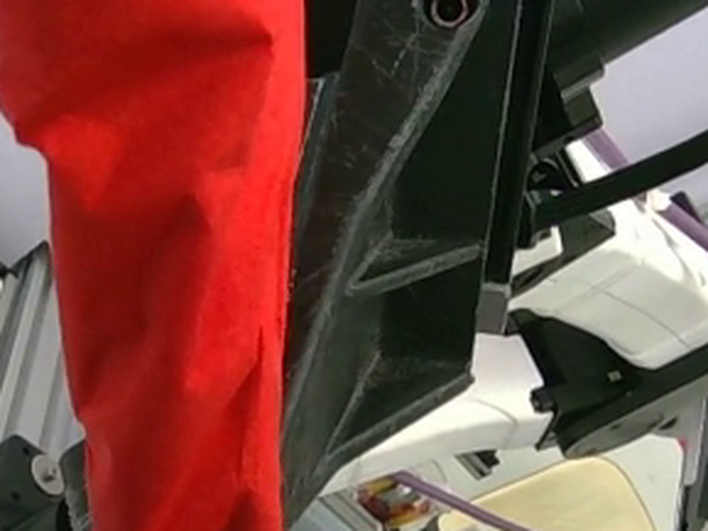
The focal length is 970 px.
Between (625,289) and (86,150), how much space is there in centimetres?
36.0

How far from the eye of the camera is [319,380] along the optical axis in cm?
12.9

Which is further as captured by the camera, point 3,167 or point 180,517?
point 3,167

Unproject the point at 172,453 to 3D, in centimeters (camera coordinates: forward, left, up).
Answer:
(7.5, 1.4, -1.5)

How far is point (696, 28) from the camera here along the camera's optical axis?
0.700 meters

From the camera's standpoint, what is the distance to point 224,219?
0.071 meters

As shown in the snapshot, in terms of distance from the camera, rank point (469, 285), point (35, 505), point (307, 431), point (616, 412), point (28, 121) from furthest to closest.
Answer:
point (35, 505) > point (616, 412) > point (469, 285) > point (307, 431) > point (28, 121)

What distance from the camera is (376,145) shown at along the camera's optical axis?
13.1 cm

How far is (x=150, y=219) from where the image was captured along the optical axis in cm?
7.0

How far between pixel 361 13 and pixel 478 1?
0.016 m

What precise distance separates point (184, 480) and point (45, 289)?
2.289 ft

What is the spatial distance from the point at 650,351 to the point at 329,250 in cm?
39.0

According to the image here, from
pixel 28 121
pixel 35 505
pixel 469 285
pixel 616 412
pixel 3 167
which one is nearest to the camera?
pixel 28 121

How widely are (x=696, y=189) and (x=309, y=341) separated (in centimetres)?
71.3

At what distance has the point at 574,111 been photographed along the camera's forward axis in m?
0.276

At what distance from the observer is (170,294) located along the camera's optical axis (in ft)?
0.234

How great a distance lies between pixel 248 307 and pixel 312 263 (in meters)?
0.044

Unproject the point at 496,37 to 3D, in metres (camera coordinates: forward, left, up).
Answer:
(0.162, -0.022, 0.035)

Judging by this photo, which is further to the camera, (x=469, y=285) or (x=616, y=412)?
(x=616, y=412)

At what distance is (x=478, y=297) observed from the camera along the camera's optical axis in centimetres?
17.1

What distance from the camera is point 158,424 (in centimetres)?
7.4

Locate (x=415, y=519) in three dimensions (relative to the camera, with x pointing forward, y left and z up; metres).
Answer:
(1.139, -0.073, -0.303)
